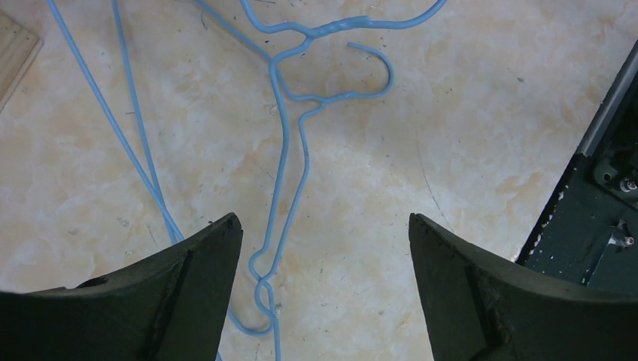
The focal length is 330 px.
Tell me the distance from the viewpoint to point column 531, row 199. Approximately 12.2 in
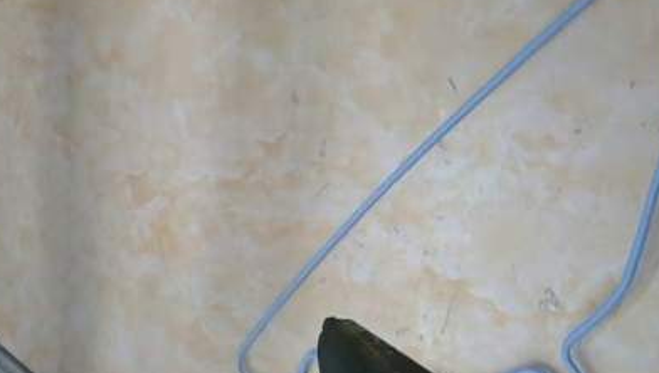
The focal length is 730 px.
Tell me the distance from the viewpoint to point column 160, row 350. Approximately 22.6 in
